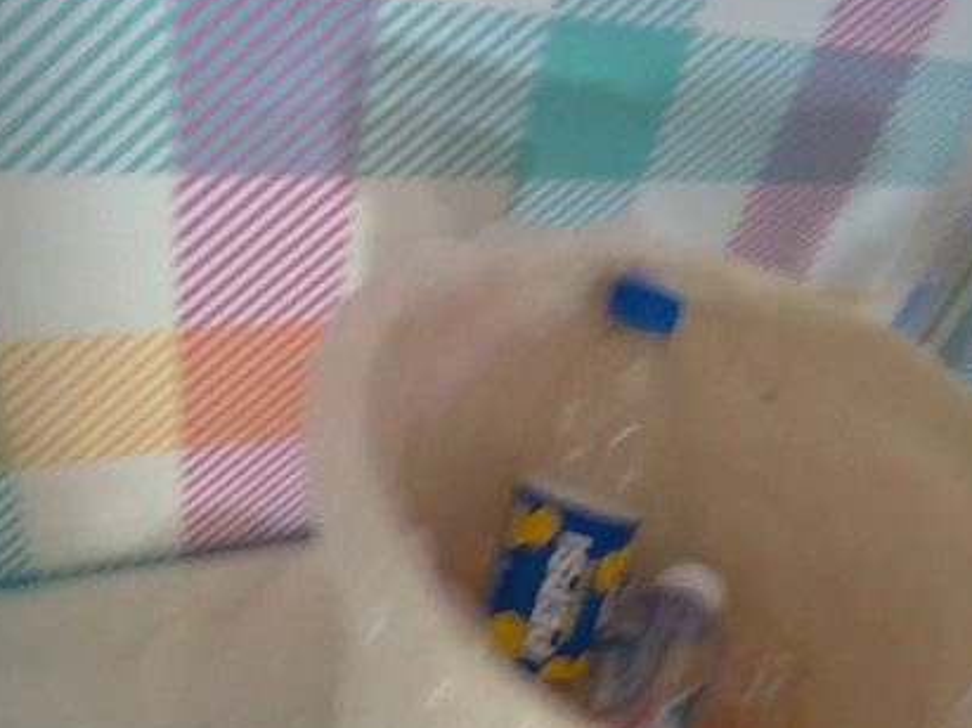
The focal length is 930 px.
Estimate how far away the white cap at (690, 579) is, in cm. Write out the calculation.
Real span ≈ 2.9 cm
Edges: (668, 568), (725, 596)
Span in pixels = sqrt((725 - 668)^2 + (596 - 568)^2) = 64 px
Depth = focal length * real span / span in pixels = 930 * 2.9 / 64 = 42.1 cm
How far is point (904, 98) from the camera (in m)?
0.592
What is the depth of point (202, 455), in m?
0.553
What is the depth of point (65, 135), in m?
0.394
